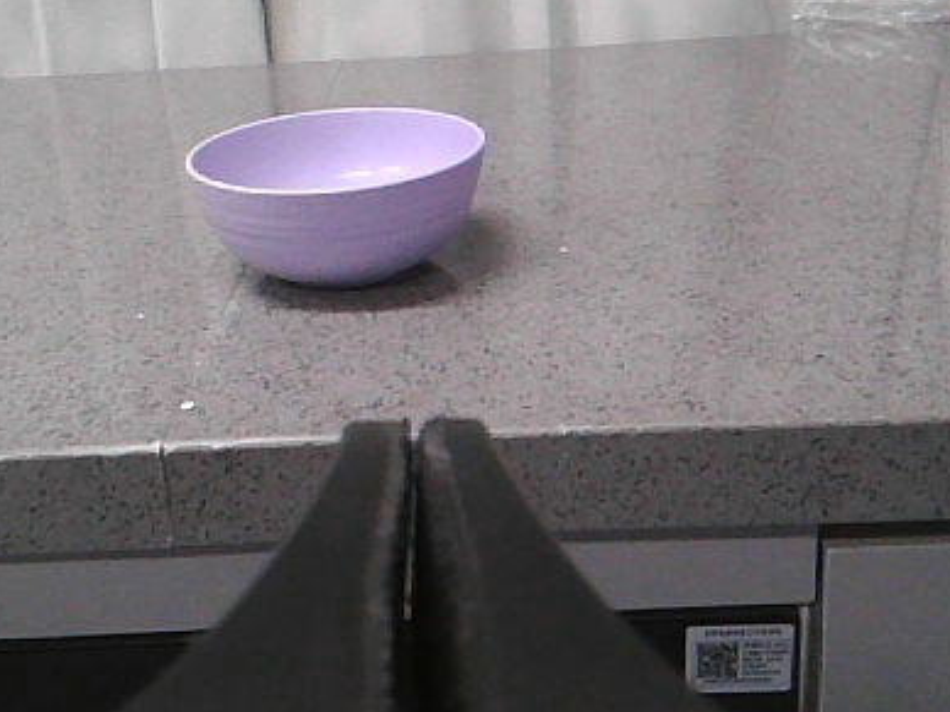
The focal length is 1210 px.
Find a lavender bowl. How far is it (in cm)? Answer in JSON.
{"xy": [324, 196], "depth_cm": 47.3}
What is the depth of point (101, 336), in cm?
49.9
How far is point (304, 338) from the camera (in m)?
0.482
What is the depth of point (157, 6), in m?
1.005
